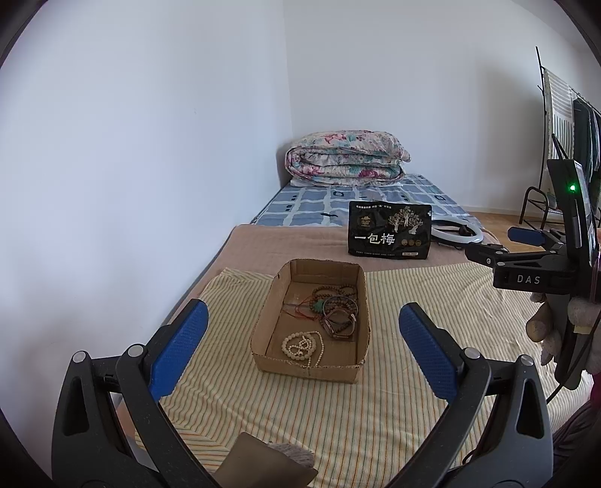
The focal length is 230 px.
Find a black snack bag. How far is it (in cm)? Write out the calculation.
Pixel: (382, 229)
Endpoints: (388, 258), (390, 202)
Apparent size = sqrt((390 - 388)**2 + (258 - 202)**2) = 56 px
Actual size ~ 15.2 cm
Distance from the camera = focal length * actual size / apparent size = 230 * 15.2 / 56 = 62.4 cm
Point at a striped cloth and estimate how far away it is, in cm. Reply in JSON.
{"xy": [364, 429], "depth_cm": 22.7}
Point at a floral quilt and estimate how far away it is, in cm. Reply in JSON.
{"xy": [345, 158], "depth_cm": 128.1}
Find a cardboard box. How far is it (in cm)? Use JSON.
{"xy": [343, 358], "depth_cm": 34.2}
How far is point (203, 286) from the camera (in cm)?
53.4
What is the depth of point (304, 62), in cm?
140.7
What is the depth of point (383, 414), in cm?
24.4
